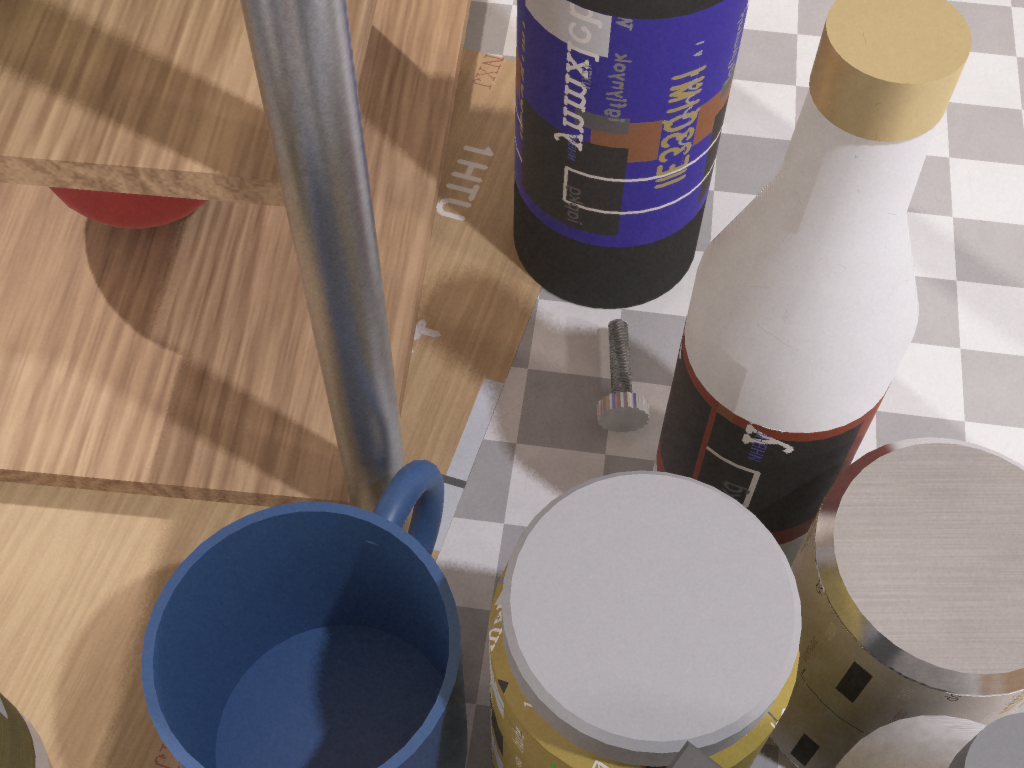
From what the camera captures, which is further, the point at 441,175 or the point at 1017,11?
the point at 1017,11

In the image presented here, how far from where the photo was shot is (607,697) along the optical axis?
28.6cm

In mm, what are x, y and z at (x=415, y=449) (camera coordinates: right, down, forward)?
(-36, 24, 474)

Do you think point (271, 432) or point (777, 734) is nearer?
point (777, 734)

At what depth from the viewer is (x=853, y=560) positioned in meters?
0.333

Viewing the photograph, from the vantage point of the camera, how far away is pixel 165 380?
1.564ft

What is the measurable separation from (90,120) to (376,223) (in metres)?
0.209

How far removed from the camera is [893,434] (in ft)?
1.575

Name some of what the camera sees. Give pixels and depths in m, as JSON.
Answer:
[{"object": "can", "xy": [908, 597], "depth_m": 0.328}, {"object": "bottle", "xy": [816, 274], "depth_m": 0.307}]

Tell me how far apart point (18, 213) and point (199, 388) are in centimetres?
11.8

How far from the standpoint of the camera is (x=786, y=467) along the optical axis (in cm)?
36.5

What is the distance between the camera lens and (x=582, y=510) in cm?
31.1

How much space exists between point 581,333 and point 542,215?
0.053 metres

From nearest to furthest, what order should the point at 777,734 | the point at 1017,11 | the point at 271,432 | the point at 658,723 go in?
the point at 658,723 → the point at 777,734 → the point at 271,432 → the point at 1017,11

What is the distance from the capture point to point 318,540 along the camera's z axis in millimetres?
375

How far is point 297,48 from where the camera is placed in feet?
0.833

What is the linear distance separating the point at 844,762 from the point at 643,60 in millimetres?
216

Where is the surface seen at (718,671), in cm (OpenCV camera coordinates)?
(4.7, 6.5, 29.0)
